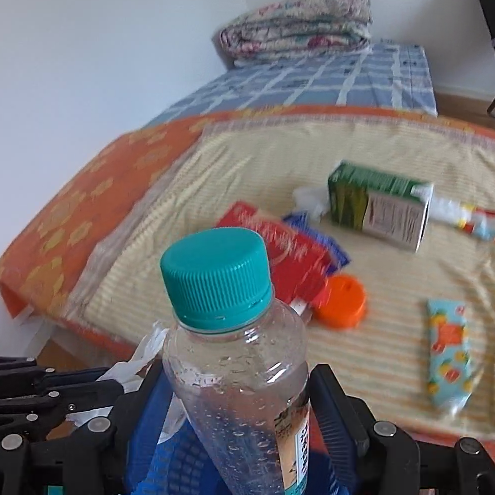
<question>Swinging the camera right or left would put the orange lid closer to the centre of view. Which is it?
[A] left
[B] right</question>
<answer>B</answer>
<question>Hit the orange lid sideways toward the nearest side edge of the frame. Which way is that, right or left?
[A] left
[B] right</question>
<answer>B</answer>
<question>When painting this scene from back to front, would the teal cap at (216, 279) be painted after the orange lid?
[A] yes
[B] no</question>
<answer>A</answer>
<question>If the teal cap at (216, 279) is ranked as more distant from the camera than the orange lid, is that ranking correct or wrong?
[A] correct
[B] wrong</question>
<answer>B</answer>
